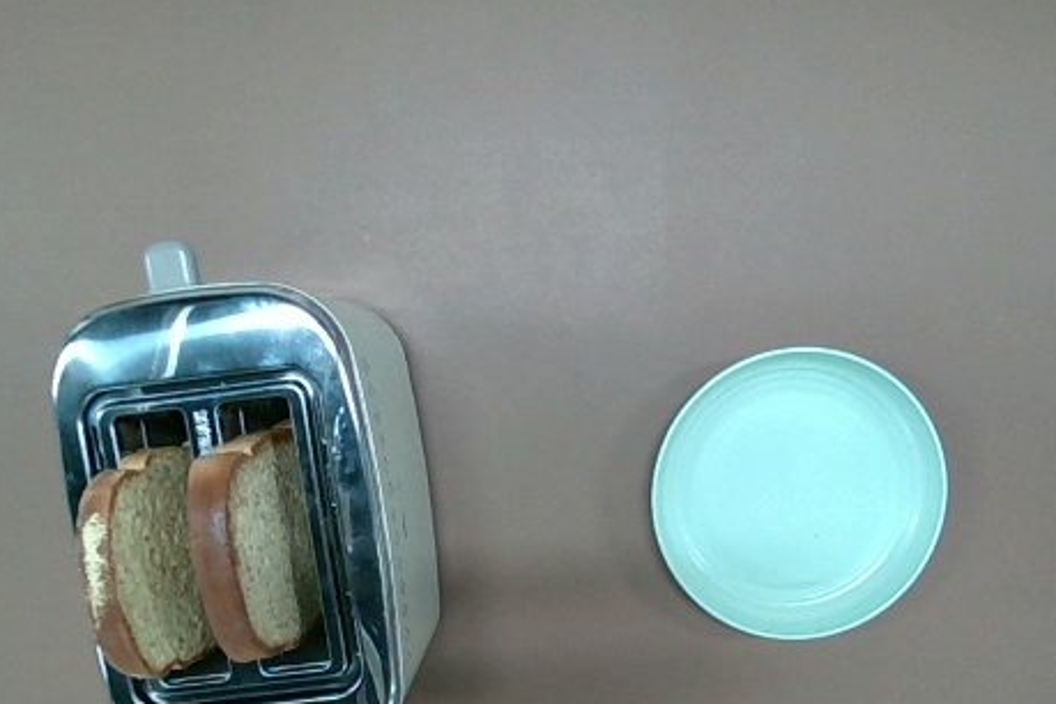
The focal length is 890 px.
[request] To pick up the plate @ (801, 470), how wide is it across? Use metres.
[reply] Approximately 0.20 metres.
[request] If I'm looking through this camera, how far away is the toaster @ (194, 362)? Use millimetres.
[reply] Approximately 427 millimetres.
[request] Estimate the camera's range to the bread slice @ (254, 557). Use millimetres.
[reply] Approximately 413 millimetres.
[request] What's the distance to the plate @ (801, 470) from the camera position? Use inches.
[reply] Approximately 24 inches.
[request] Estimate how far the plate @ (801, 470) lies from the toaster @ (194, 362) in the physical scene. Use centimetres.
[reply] Approximately 39 centimetres.
